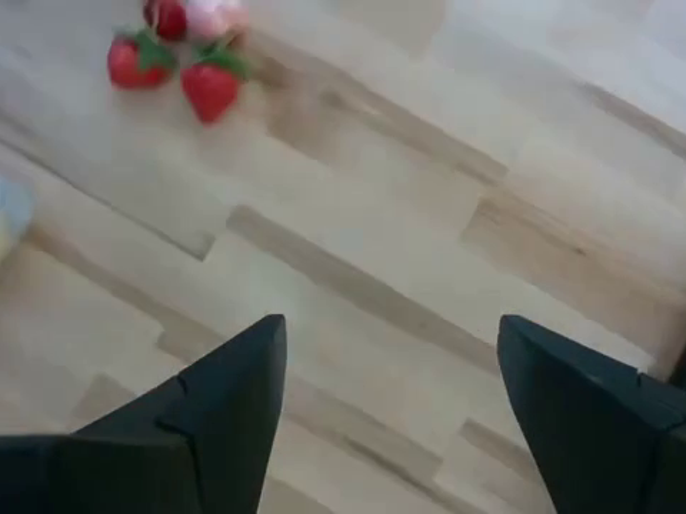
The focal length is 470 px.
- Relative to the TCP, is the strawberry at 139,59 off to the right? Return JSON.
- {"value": false}
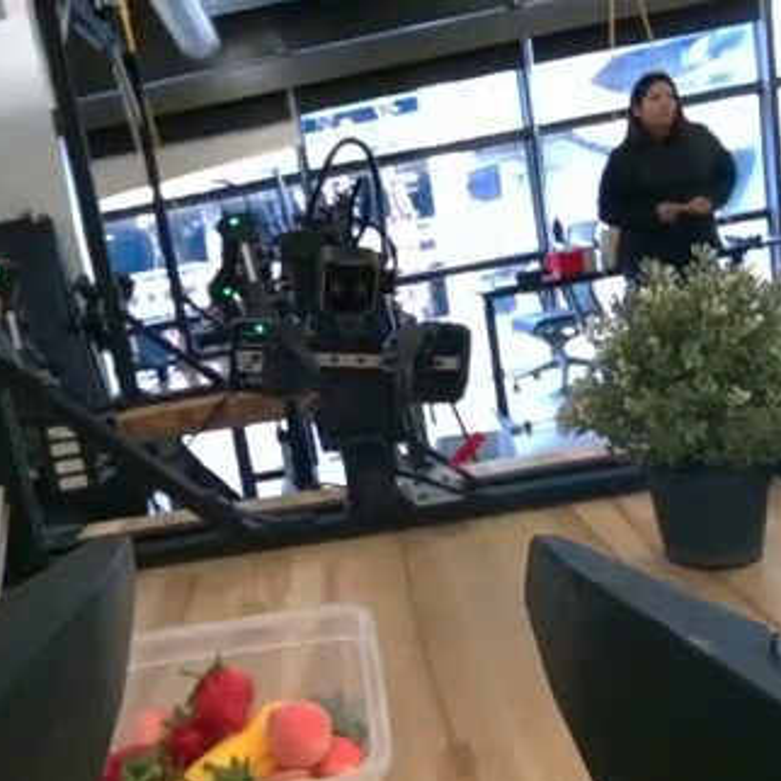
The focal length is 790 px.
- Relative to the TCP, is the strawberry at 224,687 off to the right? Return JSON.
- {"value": false}
